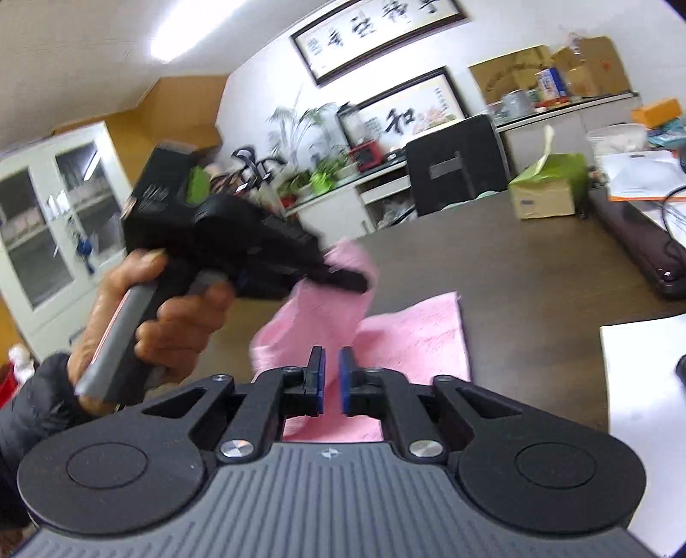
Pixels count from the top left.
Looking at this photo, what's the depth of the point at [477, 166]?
100.8 cm
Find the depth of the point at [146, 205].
17.4 cm
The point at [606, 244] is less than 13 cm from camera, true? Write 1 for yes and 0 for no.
0
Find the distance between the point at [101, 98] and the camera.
138.4 cm
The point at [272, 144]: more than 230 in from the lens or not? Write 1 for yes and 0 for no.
0
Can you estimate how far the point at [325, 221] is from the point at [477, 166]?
104.9 cm
